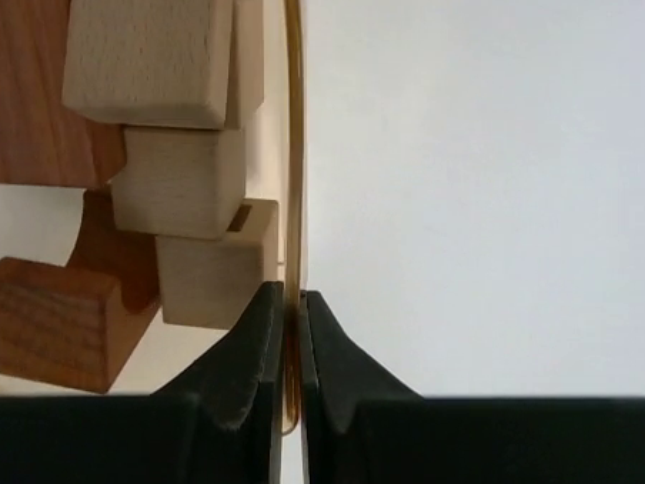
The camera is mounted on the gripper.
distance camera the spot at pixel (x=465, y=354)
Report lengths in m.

Roughly 0.302 metres.

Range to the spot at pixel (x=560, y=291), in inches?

Roughly 11.9 inches.

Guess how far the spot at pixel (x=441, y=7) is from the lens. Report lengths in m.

Roughly 0.215 metres.

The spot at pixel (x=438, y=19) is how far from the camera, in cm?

Roughly 21.7 centimetres.

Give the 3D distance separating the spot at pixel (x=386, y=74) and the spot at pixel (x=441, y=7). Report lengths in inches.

Roughly 1.3 inches.

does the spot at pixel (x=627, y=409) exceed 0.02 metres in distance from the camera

Yep.

